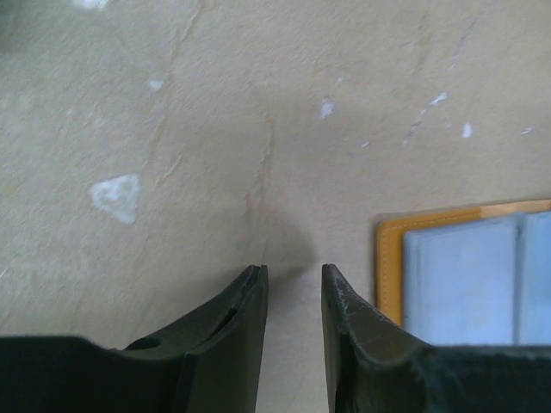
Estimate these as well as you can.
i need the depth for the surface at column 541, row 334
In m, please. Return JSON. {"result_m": 0.183}
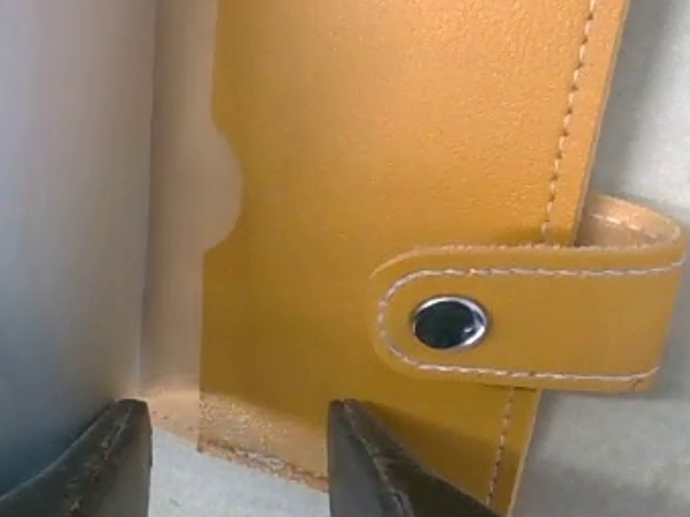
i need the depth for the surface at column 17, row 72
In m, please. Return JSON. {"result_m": 0.119}
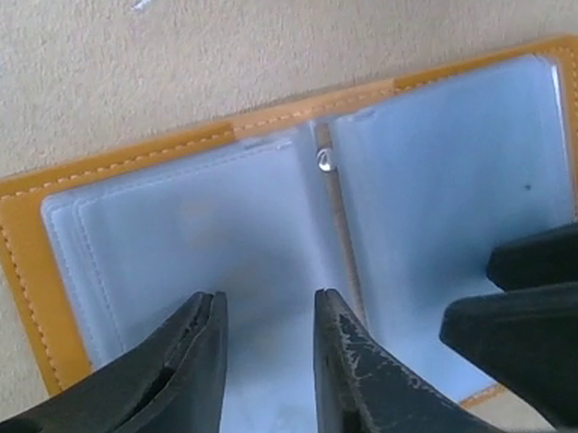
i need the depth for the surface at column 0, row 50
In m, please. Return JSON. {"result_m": 0.137}
